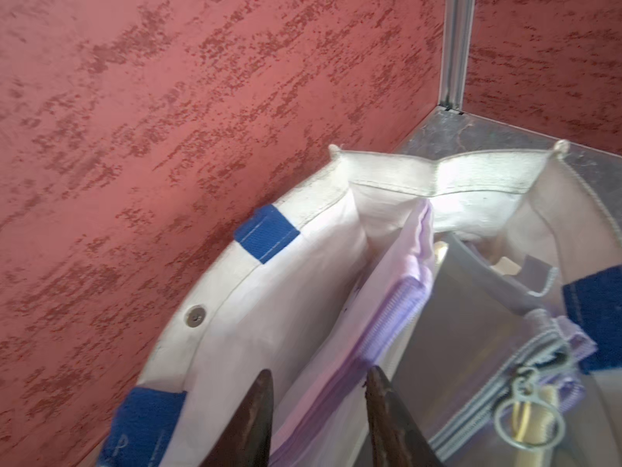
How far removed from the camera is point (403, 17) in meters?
0.379

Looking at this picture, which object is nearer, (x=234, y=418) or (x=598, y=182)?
(x=234, y=418)

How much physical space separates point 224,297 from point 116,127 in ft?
0.553

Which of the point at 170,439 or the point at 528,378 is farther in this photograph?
the point at 170,439

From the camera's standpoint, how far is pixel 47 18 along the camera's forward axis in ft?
0.594

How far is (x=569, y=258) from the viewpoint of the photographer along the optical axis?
0.132m

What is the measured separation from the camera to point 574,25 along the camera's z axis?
349mm

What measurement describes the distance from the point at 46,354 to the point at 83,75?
0.904ft

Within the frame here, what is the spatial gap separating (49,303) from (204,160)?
202 mm

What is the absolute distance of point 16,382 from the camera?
0.289m

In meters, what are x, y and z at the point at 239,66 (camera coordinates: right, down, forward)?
(-0.073, -0.160, 0.271)

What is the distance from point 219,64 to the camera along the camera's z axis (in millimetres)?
258

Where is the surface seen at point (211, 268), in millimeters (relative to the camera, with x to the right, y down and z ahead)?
(-73, 24, 196)

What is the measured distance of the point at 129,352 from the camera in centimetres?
36.2

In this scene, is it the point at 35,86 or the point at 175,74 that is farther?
the point at 175,74

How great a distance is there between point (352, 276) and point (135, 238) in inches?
9.34

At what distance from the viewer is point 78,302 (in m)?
0.287

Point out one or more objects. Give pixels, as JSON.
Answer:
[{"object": "pale lilac pencil pouch", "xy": [387, 285]}]
